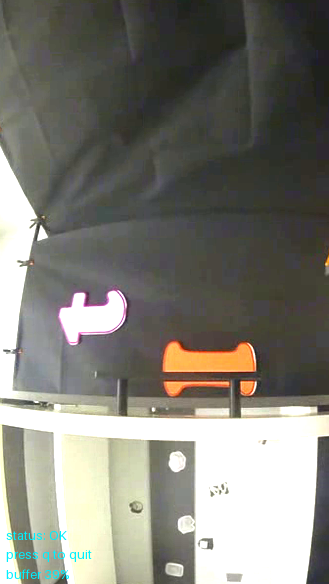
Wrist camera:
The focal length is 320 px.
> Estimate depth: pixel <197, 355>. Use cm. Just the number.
95.2
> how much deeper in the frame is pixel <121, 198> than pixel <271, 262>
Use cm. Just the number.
20.2
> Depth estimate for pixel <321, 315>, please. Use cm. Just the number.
90.2
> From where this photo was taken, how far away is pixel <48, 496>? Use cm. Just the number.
59.7
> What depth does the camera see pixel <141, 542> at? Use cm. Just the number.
60.4
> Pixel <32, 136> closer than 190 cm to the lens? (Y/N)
Y
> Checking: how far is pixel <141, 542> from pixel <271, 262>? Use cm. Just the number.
97.7
